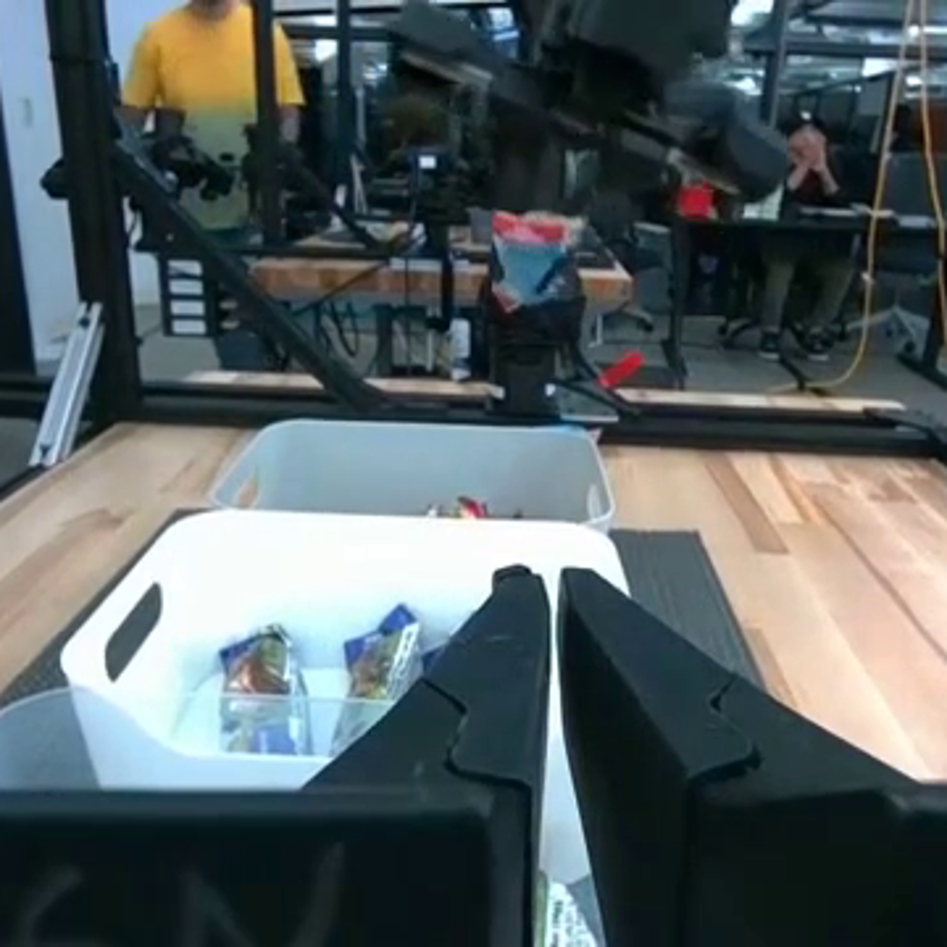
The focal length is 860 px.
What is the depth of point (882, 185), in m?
3.97
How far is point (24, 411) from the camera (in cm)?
76.1
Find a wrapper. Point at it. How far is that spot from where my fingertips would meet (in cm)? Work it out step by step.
Where the fingertips would meet: pixel (574, 620), depth ≈ 10.9 cm
Wrapper: pixel (267, 714), depth ≈ 34.1 cm
Ahead = object depth - fingertip depth = 34.1 - 10.9 = 23.2 cm
Right of the fingertips ≈ -10.0 cm
Down from the fingertips ≈ 7.7 cm
Distance = sqrt(ahead^2 + right^2 + down^2) = sqrt(23.2^2 + (-10.0)^2 + 7.7^2) = 26.4 cm
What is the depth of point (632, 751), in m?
0.07
